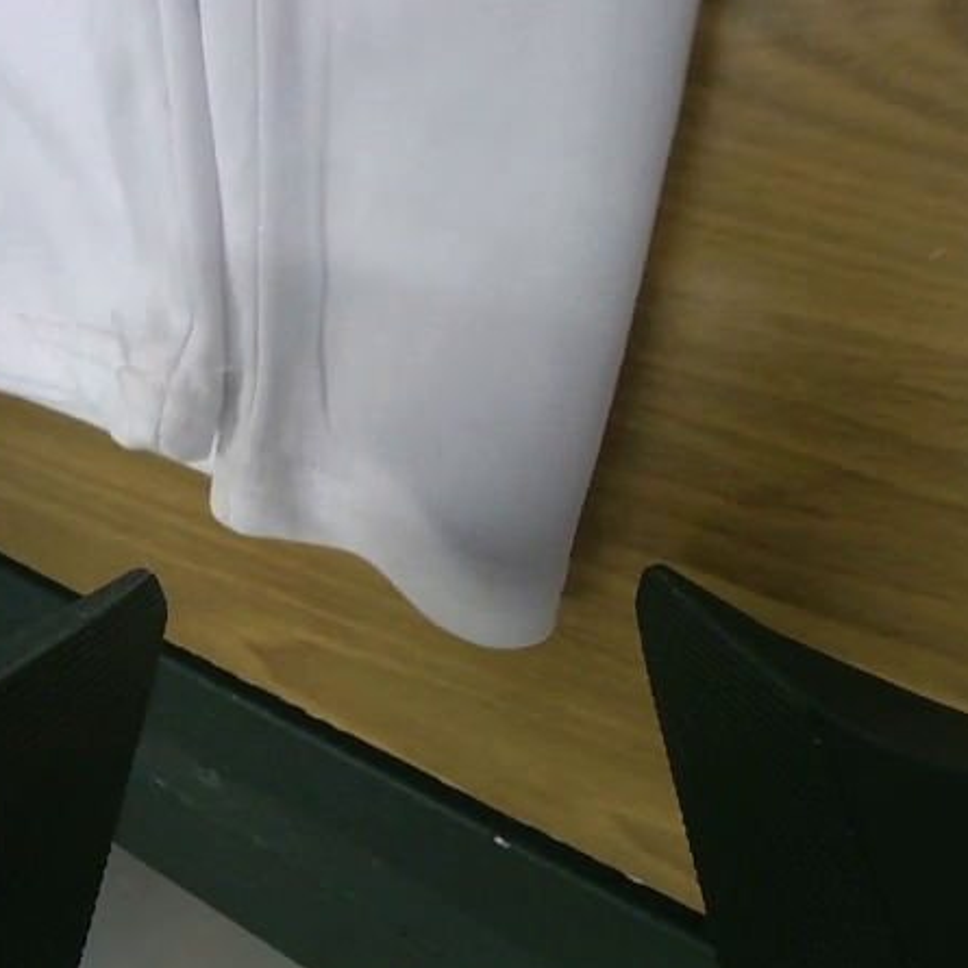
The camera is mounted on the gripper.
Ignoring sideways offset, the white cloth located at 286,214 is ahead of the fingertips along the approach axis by 6.6cm.
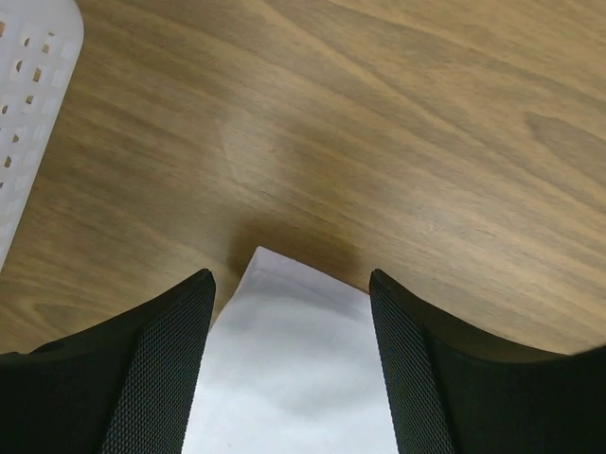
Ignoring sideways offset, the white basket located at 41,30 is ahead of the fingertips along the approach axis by 3.6cm.
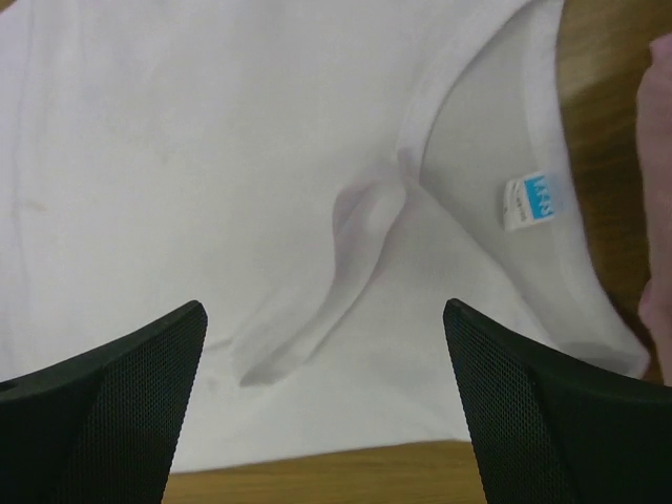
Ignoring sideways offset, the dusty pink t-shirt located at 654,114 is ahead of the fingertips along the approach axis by 8.5cm.
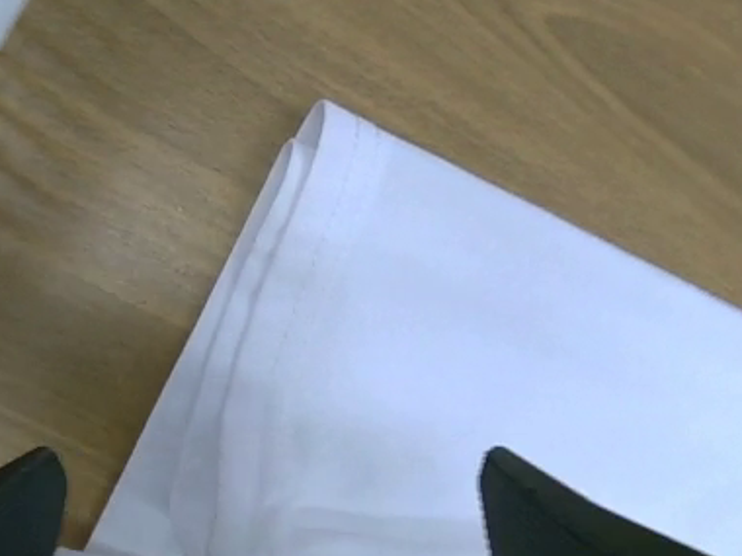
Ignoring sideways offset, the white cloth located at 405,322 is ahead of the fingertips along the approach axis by 7.3cm.
